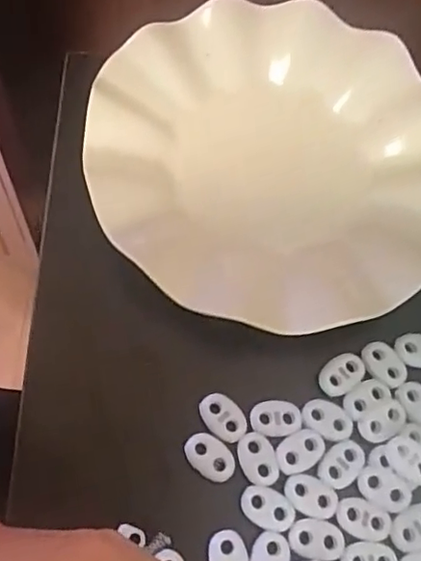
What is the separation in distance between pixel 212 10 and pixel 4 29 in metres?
0.580

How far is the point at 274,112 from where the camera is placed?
1.090 ft

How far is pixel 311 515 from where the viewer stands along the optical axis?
252 mm

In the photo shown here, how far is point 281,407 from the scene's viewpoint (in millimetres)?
266

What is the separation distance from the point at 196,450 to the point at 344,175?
16.3 centimetres

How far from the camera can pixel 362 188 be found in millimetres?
319

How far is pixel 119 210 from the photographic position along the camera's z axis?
0.932ft

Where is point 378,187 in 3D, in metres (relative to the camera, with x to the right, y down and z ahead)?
(0.086, -0.048, 0.317)

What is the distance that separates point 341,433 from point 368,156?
146mm

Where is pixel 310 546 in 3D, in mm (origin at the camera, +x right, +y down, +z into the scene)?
(40, 108, 247)

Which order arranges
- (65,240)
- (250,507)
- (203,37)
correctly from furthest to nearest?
(203,37)
(65,240)
(250,507)

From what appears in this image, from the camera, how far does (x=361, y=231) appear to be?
0.307m

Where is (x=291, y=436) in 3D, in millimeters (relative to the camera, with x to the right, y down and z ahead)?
(34, 67, 263)

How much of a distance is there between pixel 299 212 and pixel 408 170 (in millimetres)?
60

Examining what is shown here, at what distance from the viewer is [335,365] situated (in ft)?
0.909

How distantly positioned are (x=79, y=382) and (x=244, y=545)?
0.097 m

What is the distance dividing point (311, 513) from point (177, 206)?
152 millimetres

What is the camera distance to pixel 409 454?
0.853 feet

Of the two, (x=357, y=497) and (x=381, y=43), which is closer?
(x=357, y=497)

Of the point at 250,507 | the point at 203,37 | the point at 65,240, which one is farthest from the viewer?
the point at 203,37

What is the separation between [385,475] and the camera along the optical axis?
261mm

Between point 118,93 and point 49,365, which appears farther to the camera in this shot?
point 118,93
